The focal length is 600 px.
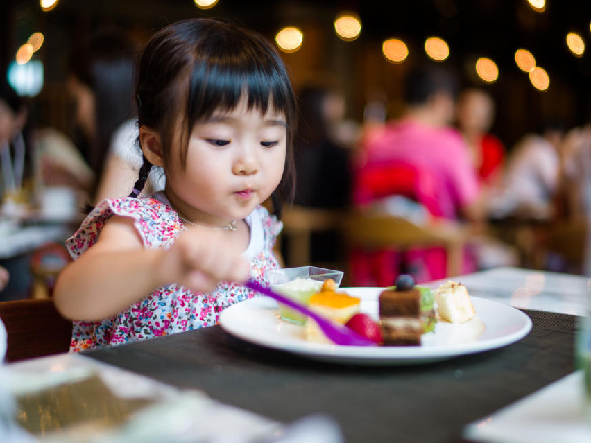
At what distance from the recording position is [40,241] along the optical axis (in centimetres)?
277

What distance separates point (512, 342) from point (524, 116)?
10.5 metres

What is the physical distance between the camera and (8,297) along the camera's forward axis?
2711 mm

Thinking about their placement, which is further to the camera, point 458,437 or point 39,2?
point 39,2

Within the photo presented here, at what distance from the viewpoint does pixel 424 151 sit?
12.0 ft

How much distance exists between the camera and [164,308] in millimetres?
1199

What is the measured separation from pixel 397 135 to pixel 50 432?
3477mm

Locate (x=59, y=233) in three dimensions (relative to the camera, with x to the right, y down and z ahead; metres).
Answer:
(-1.18, 0.06, 3.02)

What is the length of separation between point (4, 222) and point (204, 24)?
71.4 inches

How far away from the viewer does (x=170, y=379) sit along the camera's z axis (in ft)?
2.35

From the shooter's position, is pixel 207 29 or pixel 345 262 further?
pixel 345 262

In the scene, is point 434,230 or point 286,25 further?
point 286,25

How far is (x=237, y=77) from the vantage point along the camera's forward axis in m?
1.18

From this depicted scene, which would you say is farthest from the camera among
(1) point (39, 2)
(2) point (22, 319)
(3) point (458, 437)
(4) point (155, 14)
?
(4) point (155, 14)

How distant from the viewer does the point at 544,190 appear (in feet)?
18.8

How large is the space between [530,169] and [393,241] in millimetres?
2893

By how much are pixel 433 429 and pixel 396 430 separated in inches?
1.4

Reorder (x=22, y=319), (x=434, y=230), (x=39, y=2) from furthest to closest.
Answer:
1. (x=39, y=2)
2. (x=434, y=230)
3. (x=22, y=319)

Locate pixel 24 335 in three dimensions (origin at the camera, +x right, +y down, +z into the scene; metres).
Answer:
(-0.51, 0.21, 1.14)

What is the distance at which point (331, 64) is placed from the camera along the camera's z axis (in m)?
10.1

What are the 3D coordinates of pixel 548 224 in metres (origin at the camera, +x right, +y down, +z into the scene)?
(1.68, 0.02, 3.95)

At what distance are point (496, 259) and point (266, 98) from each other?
4088 millimetres

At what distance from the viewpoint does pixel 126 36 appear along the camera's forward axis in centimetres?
305
